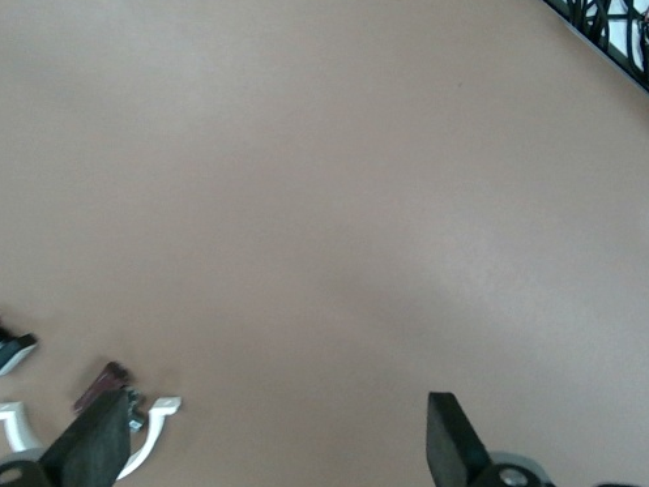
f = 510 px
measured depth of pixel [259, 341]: 559 mm
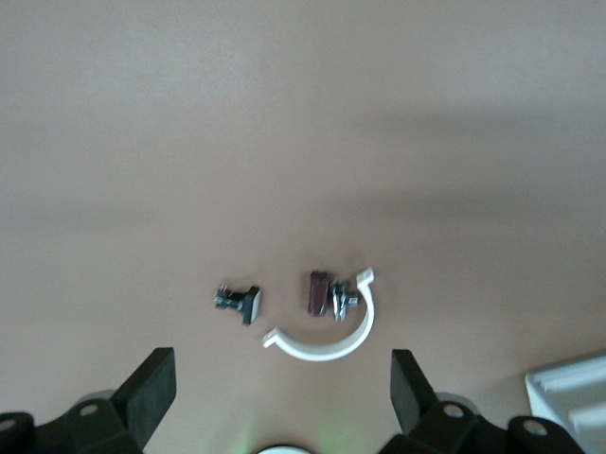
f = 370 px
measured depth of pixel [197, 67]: 439 mm
